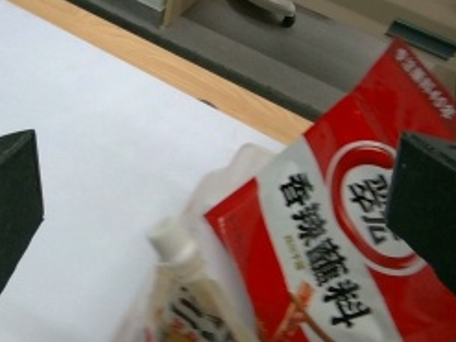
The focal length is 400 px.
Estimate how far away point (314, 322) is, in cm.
25.8
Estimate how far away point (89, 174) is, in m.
0.391
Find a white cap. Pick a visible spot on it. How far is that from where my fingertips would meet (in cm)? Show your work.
Where the fingertips would meet: at (209, 145), depth ≈ 11.2 cm
White cap: at (172, 241), depth ≈ 17.8 cm
Ahead = object depth - fingertip depth = 17.8 - 11.2 = 6.6 cm
Right of the fingertips ≈ -1.1 cm
Down from the fingertips ≈ 4.6 cm
Distance = √(ahead² + right² + down²) = √(6.6² + (-1.1)² + 4.6²) = 8.1 cm
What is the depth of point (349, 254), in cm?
25.4
